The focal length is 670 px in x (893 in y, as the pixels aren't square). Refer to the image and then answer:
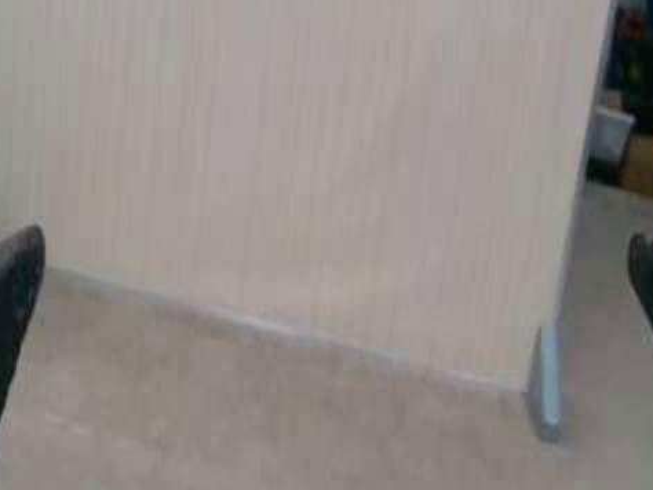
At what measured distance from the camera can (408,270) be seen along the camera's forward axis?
128.9cm

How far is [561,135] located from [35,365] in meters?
0.936

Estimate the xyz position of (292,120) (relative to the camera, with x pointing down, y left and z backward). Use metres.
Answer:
(-0.173, 0.065, -1.244)

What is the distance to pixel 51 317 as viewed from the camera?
3.772 feet

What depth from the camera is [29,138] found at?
1285 mm

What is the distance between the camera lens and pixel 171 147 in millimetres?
1269

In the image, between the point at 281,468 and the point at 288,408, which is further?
the point at 288,408

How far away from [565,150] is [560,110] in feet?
0.182

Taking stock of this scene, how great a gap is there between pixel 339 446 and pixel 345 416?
0.283ft

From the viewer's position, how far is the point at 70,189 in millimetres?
1301

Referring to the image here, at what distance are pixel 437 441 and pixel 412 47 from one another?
51.3 centimetres

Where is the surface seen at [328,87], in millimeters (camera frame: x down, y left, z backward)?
(-216, -2, -1227)

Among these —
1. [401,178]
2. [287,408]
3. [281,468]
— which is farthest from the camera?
[401,178]

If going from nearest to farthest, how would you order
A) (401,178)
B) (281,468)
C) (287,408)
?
(281,468), (287,408), (401,178)

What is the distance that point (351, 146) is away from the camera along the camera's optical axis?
49.11 inches

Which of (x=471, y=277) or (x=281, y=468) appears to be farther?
(x=471, y=277)

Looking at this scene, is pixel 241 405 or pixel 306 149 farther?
pixel 306 149

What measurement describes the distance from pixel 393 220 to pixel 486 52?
0.921ft

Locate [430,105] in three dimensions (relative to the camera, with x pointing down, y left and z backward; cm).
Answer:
(-18.9, -18.5, -122.2)

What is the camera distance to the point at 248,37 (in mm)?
1217

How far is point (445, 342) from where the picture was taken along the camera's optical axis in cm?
131.5

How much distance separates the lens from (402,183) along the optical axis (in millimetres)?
1255

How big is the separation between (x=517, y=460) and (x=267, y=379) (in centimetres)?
41.9
